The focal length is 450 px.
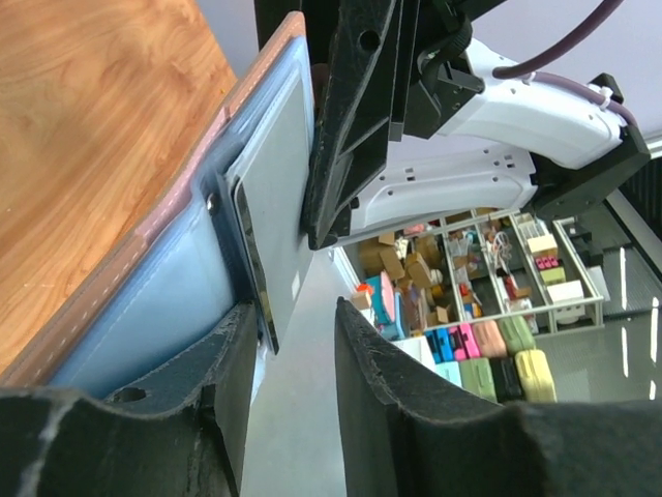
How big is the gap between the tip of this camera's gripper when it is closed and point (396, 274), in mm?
4096

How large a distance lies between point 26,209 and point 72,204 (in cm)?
4.0

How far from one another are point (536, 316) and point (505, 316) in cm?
34.1

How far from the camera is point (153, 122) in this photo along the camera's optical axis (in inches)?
17.20

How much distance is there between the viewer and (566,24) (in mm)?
641

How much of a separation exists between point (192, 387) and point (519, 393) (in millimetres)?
4398

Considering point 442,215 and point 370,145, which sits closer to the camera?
point 370,145

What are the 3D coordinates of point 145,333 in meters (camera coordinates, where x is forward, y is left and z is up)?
(0.088, 0.038, -0.017)

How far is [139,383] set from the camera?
7.5 cm

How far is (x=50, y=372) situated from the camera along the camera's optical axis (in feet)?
0.233

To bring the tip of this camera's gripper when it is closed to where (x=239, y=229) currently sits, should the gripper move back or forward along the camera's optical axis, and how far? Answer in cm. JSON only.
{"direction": "back", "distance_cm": 3.7}

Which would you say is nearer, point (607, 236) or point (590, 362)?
point (590, 362)

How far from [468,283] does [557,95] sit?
447.2 cm

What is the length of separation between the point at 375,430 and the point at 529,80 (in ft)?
1.210

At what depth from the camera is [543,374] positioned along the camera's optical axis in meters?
3.955

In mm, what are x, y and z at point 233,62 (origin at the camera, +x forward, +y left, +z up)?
(687, 153, 289)

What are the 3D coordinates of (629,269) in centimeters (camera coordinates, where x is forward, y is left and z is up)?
(452.8, -289.7, -20.8)

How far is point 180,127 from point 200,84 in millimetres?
101

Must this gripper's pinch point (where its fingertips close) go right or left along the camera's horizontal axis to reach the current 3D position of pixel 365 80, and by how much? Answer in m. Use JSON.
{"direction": "right", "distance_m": 0.025}

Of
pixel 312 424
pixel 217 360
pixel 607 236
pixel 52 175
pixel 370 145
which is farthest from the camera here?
pixel 607 236

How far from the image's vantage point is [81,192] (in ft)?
1.067

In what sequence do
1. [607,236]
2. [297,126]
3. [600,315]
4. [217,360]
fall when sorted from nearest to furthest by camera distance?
1. [217,360]
2. [297,126]
3. [600,315]
4. [607,236]

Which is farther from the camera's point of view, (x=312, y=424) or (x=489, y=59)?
(x=312, y=424)

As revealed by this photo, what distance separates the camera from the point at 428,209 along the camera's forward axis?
1.556 ft

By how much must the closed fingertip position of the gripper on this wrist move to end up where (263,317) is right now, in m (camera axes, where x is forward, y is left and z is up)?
(-0.014, 0.009, -0.002)

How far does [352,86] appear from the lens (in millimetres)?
169

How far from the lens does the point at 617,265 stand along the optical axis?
180.07 inches
